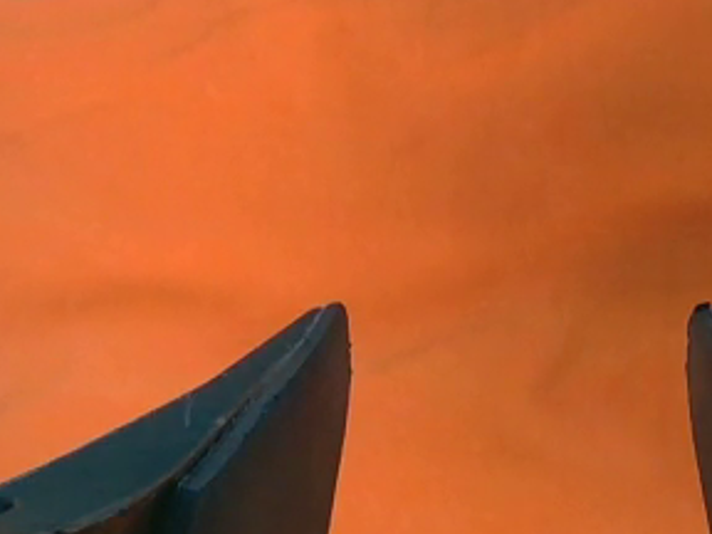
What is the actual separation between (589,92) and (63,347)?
0.159m

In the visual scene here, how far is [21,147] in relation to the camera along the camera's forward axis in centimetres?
25.4

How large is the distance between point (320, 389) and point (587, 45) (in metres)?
0.091

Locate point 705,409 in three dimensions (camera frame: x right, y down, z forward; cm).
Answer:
(4.9, 2.0, 13.2)

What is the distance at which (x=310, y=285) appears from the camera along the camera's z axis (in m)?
0.228

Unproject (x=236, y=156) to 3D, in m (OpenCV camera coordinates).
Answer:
(-0.026, -0.025, 0.226)

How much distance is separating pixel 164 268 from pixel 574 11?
0.119m

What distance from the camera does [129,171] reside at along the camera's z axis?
24.2 centimetres

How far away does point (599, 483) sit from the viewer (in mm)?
213

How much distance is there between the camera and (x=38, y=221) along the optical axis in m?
0.260

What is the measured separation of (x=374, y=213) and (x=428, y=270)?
0.056 ft

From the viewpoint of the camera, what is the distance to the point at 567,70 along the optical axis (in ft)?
0.608

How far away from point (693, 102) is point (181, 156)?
118 millimetres

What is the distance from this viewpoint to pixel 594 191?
0.625ft

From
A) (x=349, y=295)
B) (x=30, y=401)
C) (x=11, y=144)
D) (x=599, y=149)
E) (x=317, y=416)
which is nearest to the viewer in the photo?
(x=317, y=416)

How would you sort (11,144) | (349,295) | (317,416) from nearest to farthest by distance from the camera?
(317,416), (349,295), (11,144)

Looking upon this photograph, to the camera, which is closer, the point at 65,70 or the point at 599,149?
the point at 599,149

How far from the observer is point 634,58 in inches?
7.02

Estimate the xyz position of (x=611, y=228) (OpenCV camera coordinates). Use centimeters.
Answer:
(5.2, -0.8, 19.2)

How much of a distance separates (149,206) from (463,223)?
0.080 meters

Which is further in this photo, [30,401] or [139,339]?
[30,401]

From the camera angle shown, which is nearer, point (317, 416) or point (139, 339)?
point (317, 416)

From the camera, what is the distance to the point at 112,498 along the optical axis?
0.083 meters
